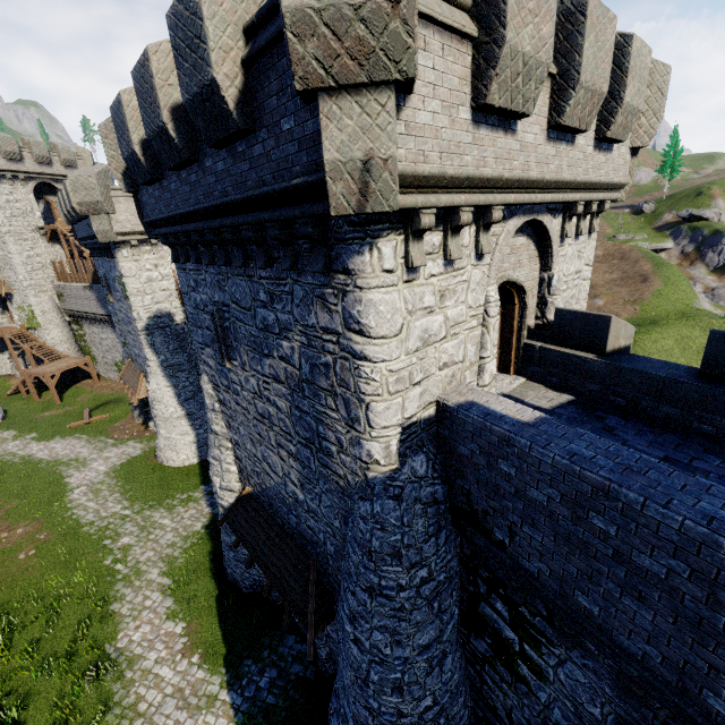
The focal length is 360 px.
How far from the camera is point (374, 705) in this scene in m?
8.00

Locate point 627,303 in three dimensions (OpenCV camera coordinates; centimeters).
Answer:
(2606, -586, 3572)

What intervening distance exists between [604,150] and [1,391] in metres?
52.9

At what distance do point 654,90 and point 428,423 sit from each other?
35.2 ft

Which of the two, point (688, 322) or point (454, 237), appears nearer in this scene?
point (454, 237)

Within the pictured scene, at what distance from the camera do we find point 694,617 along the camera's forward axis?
414 centimetres

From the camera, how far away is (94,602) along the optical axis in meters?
15.0

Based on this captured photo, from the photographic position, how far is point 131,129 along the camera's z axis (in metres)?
8.52

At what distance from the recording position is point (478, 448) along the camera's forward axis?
21.3 feet

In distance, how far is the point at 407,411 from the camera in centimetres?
666

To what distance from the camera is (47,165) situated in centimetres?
3600

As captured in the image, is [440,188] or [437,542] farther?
[437,542]

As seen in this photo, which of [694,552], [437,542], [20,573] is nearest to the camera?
[694,552]

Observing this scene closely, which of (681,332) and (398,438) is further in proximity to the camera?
(681,332)

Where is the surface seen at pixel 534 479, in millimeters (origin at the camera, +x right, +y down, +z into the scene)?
(2658, 1816, 5613)

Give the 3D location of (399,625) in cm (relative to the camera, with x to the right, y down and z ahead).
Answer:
(75, 538, 740)

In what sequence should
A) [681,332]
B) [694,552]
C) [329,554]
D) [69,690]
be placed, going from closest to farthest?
[694,552], [329,554], [69,690], [681,332]

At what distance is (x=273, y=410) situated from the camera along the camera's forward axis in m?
9.46

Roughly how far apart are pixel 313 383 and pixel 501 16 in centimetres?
629

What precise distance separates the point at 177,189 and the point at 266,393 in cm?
539

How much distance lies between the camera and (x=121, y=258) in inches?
776

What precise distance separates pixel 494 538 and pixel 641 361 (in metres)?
5.08

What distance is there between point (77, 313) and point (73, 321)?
11.7 ft
